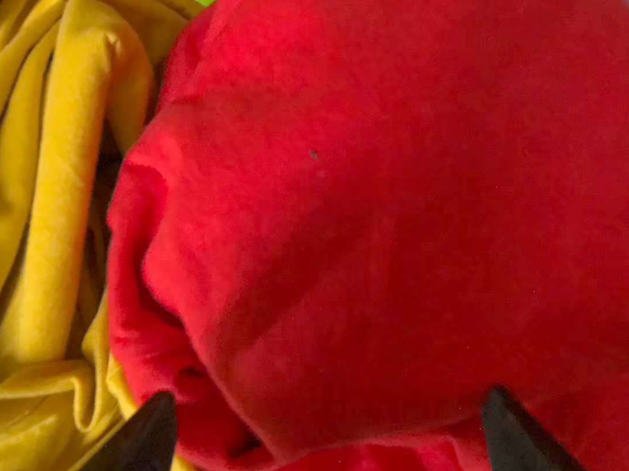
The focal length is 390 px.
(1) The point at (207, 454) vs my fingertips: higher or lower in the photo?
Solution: lower
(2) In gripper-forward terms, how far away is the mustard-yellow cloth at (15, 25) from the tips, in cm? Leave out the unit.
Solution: 10.2
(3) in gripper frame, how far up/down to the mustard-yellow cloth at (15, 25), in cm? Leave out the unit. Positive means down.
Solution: -7.3
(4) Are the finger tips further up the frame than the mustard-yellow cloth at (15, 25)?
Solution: no
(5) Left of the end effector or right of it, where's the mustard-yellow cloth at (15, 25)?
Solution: left
